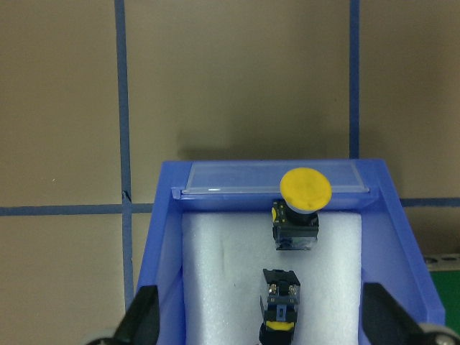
The approach depth from the fingertips to the yellow button @ (x=305, y=188) is about 9.4 centimeters.
The sideways correction needed to align the end effector with the yellow button @ (x=305, y=188) is 4.2 centimeters to the right.
Viewed through the wrist-mounted camera, the yellow button @ (x=305, y=188) is displaced vertically from the gripper's boresight by 3.6 centimeters up.
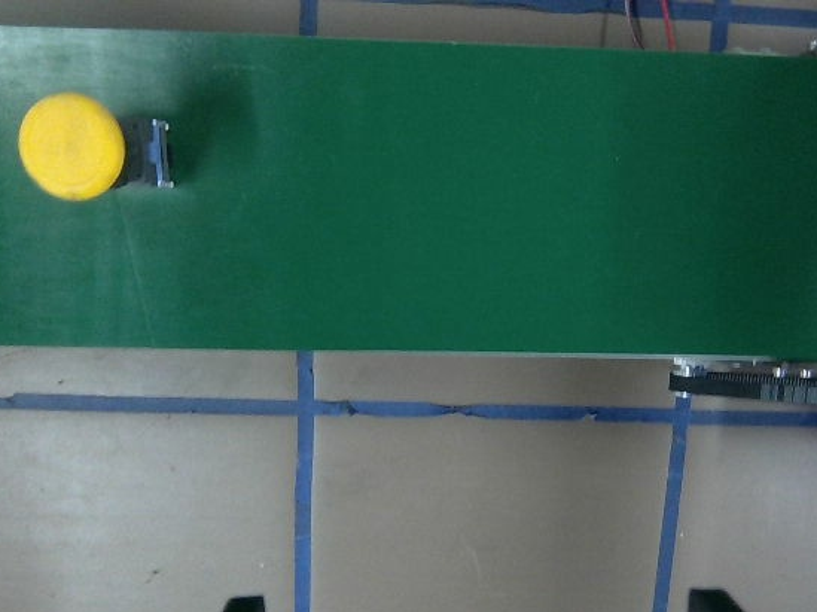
The approach depth from the fingertips to the yellow button is about 15.0 centimeters.
The sideways correction needed to align the end effector with the yellow button is 16.2 centimeters to the left.
Viewed through the wrist-mounted camera, the yellow button is displaced vertically from the gripper's boresight by 13.1 centimeters up.
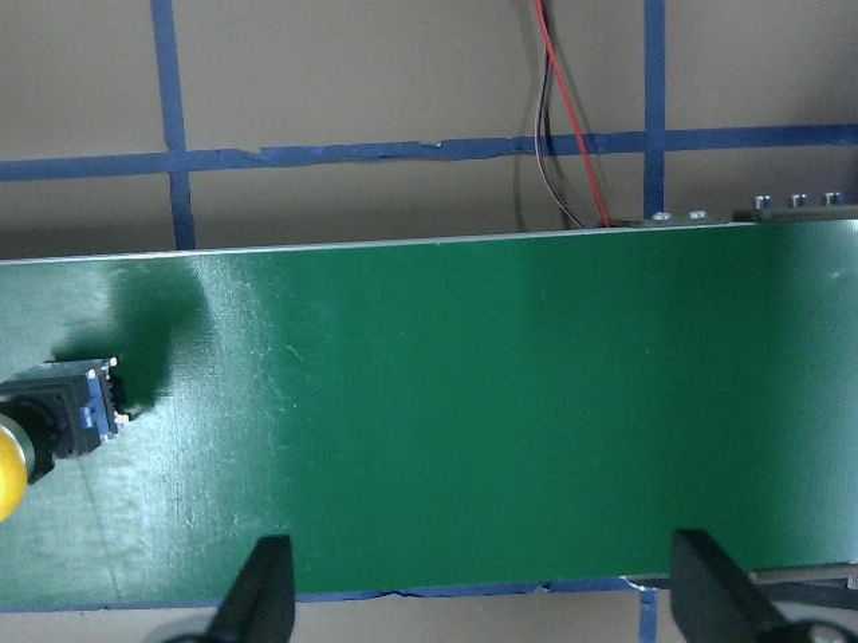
The approach depth from the fingertips to the yellow button is about 4.9 centimeters.
The sideways correction needed to align the end effector with the yellow button is 15.3 centimeters to the left.
Viewed through the wrist-mounted camera, the yellow button is displaced vertically from the gripper's boresight by 0.4 centimeters up.
